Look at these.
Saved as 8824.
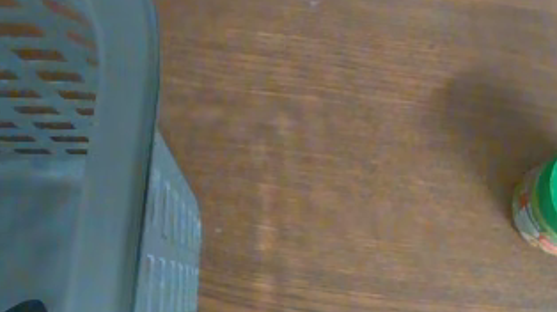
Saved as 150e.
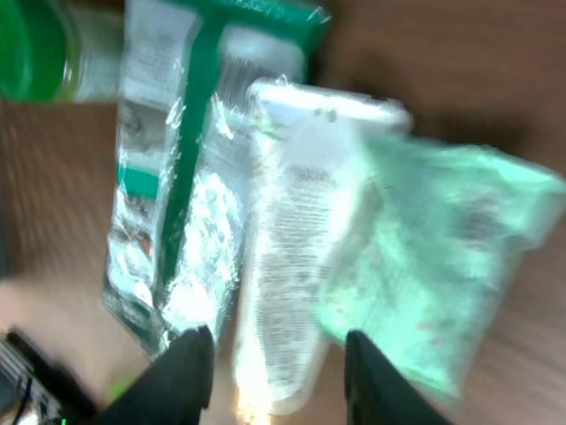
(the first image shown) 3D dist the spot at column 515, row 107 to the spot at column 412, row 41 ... 98 millimeters.
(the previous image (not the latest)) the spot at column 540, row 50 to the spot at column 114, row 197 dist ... 398 millimeters.
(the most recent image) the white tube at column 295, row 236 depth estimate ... 206 millimeters.
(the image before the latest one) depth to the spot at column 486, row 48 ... 453 millimeters.
